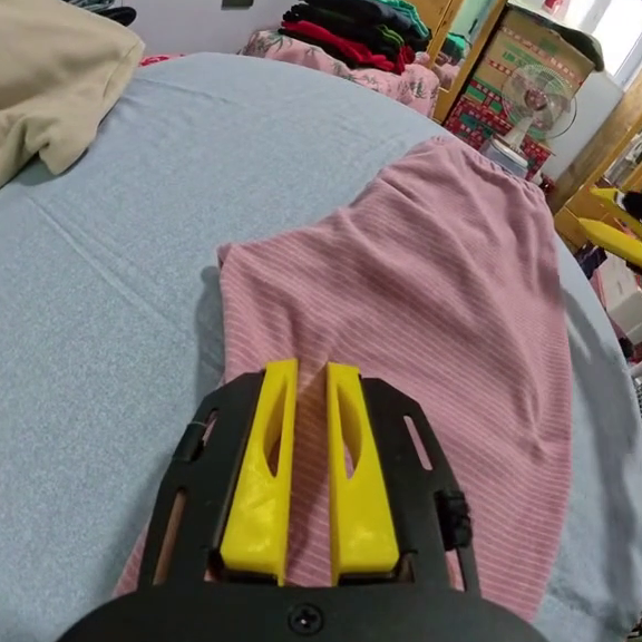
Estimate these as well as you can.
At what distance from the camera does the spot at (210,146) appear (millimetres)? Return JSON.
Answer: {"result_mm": 301}
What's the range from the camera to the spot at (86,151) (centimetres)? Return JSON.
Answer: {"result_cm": 26.5}
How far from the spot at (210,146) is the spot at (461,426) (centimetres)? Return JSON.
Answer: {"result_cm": 34.6}
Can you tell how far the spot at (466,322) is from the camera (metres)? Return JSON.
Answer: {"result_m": 0.220}
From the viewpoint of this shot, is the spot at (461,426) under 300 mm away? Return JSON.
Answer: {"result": true}
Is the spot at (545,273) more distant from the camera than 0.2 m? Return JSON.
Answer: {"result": true}
